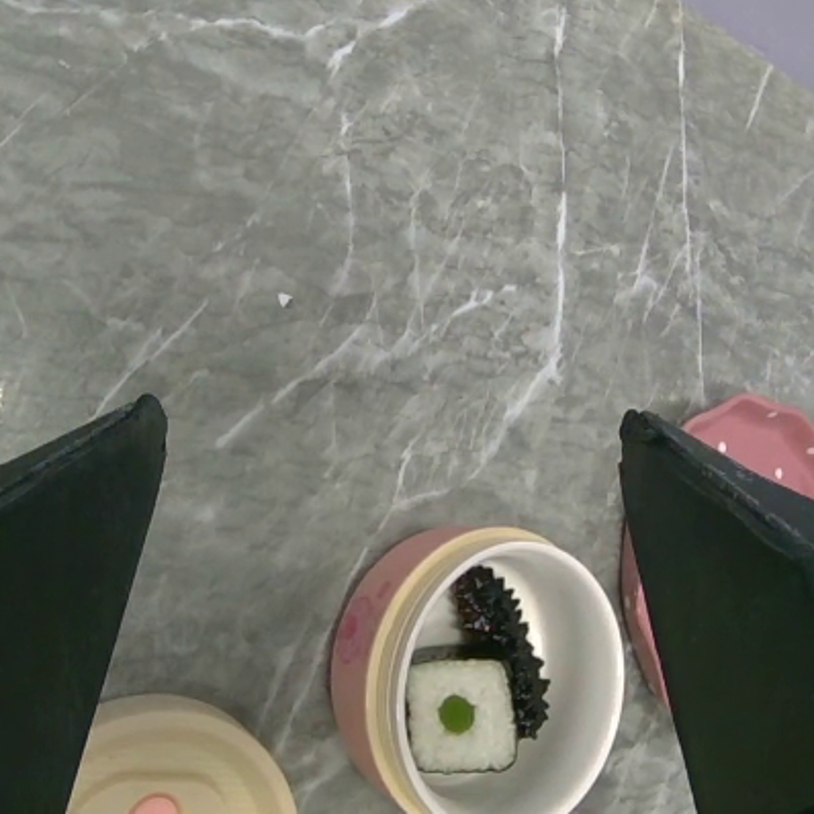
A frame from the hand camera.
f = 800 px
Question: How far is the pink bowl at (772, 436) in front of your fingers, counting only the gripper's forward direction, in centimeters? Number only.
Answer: 17.3

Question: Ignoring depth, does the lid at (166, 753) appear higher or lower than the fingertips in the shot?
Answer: Lower

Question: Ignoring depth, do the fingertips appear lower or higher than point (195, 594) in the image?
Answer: Higher

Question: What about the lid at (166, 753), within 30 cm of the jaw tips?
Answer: Yes

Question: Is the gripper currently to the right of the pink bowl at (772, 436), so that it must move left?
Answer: No

